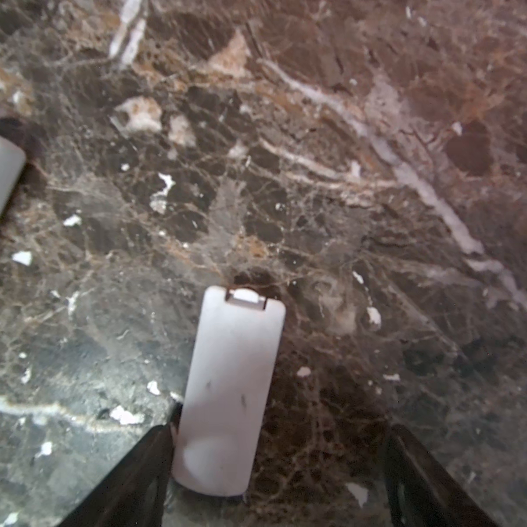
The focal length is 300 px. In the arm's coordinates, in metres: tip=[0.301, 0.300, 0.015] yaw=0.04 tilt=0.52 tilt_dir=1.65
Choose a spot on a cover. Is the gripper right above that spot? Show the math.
Cover: at (229, 392)
Where the gripper would land: (272, 436)
Offset right in the picture ≈ -0.012 m
Offset up in the picture ≈ 0.016 m
Picture right, in the arm's axes = (cos(yaw), sin(yaw)) = (cos(0.04), sin(0.04)) = (0.999, 0.040)
Picture up, in the arm's axes = (-sin(yaw), cos(yaw)) = (-0.040, 0.999)
Move = offset right × picture right + offset up × picture up = -0.012 × (0.999, 0.040) + 0.016 × (-0.040, 0.999) = (-0.013, 0.016) m
Goal = tip + move = (0.301, 0.300) + (-0.013, 0.016) = (0.288, 0.316) m
Length of the move = √((-0.013)² + 0.016²) = 0.021 m
Lined up (within 0.02 m)? 0.021 ≥ 0.02, so no
